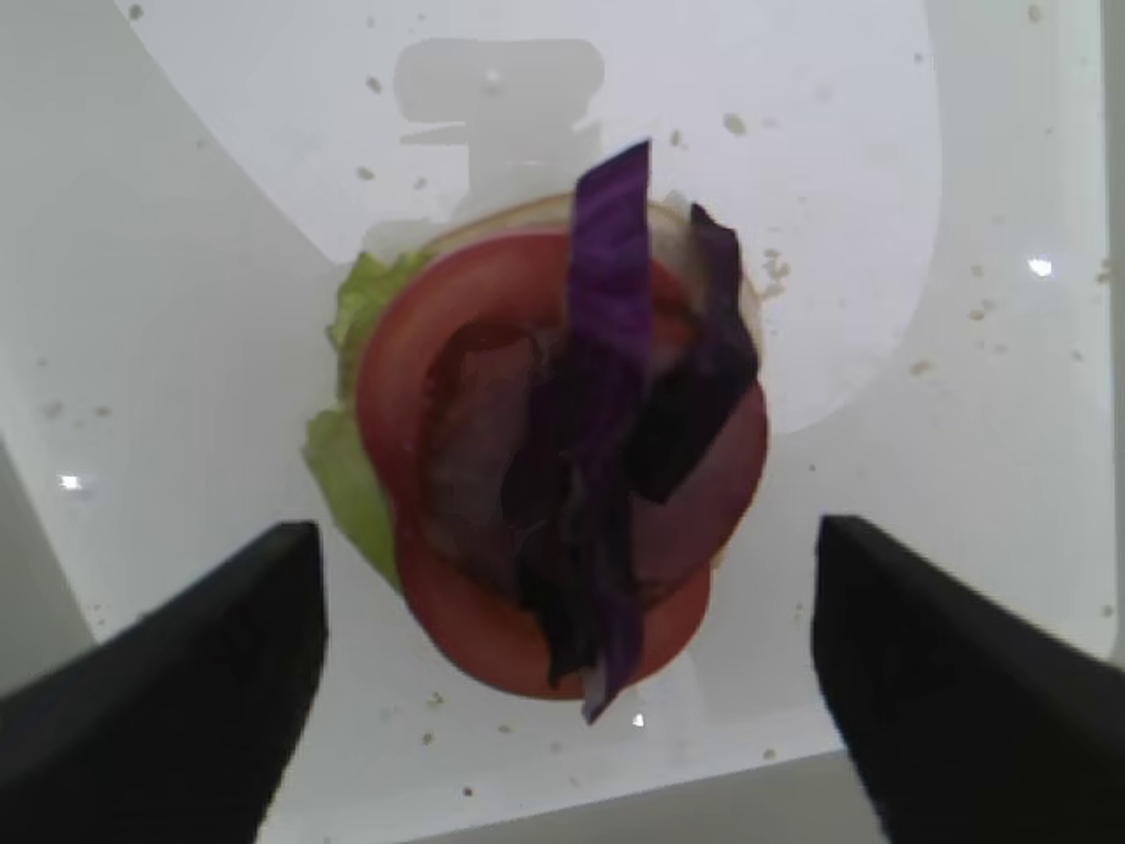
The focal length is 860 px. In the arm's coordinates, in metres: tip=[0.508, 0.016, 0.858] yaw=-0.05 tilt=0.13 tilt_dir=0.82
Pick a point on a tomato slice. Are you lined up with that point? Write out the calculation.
Tomato slice: at (464, 352)
Going straight down, the gripper lands at: (564, 541)
Error right in the image: about -0.014 m
Error up in the image: about 0.025 m
Image right, in the arm's axes = (cos(yaw), sin(yaw)) = (cos(-0.05), sin(-0.05)) = (0.999, -0.050)
Image up, in the arm's axes = (-sin(yaw), cos(yaw)) = (0.050, 0.999)
Move = error right * image right + error up * image up = -0.014 * (0.999, -0.050) + 0.025 * (0.050, 0.999) = (-0.013, 0.026) m
New position = tip + move = (0.508, 0.016) + (-0.013, 0.026) = (0.495, 0.042) m
Distance to move = sqrt((-0.013)^2 + 0.026^2) = 0.029 m
Lined up (within 0.02 m)? 0.029 >= 0.02, so no
